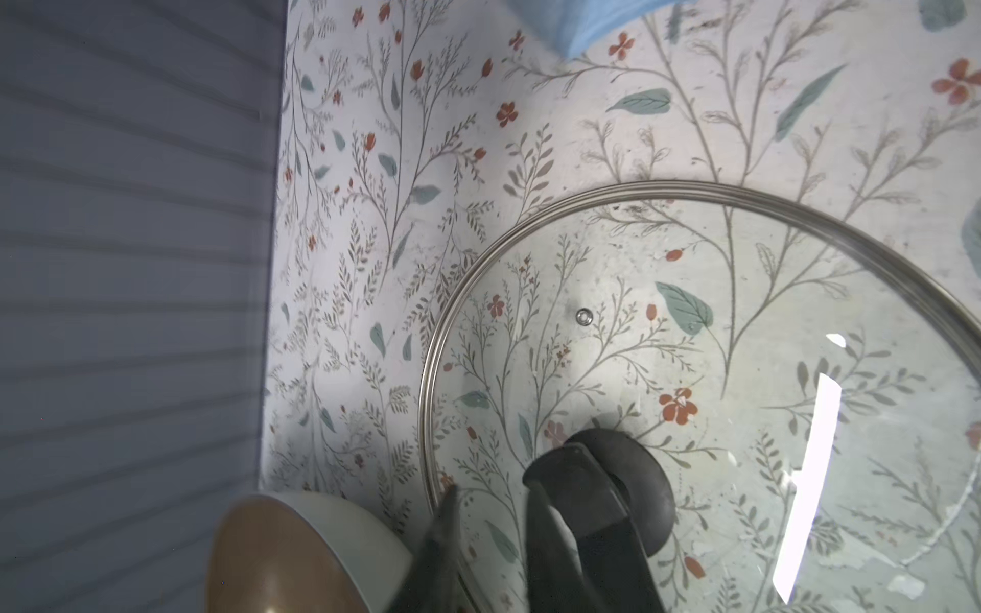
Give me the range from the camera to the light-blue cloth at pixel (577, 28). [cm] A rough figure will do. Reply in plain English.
Looks like 21 centimetres.
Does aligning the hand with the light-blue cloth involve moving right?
Yes
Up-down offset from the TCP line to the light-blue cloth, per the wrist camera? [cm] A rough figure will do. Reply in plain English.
Shift 14 centimetres up to line up.
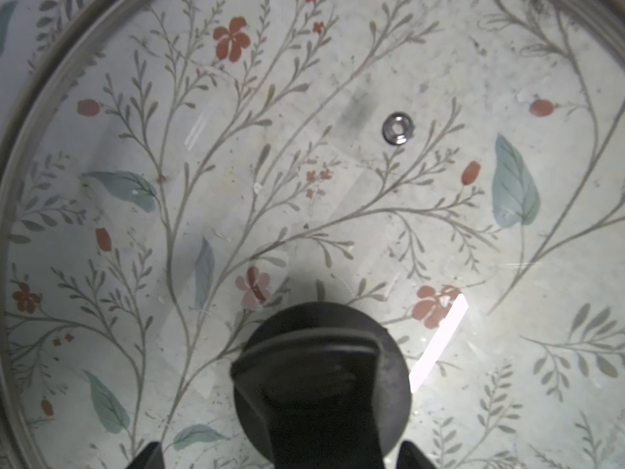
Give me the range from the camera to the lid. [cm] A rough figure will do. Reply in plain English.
Looks like 12 centimetres.
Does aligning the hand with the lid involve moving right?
Yes
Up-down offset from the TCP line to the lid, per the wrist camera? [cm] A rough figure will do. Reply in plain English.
Shift 7 centimetres up to line up.
